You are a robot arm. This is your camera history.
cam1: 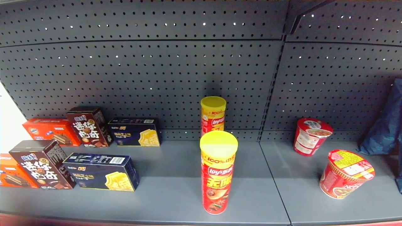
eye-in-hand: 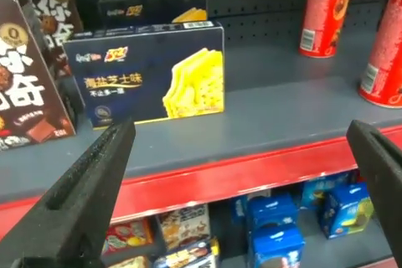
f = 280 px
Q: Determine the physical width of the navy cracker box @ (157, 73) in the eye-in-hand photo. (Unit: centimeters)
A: 10.6 centimeters
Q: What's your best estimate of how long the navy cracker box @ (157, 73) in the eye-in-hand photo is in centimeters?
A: 15.9 centimeters
